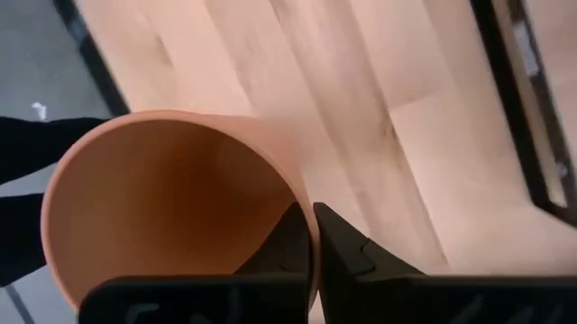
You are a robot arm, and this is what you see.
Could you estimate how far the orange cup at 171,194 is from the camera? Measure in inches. 5.9 inches
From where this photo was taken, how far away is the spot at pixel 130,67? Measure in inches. 9.4 inches
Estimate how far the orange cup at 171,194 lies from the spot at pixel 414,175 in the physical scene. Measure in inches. 6.3 inches
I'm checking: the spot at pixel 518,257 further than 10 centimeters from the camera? yes
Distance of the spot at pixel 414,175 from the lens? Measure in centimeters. 20.8 centimeters
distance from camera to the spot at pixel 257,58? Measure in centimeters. 21.5 centimeters
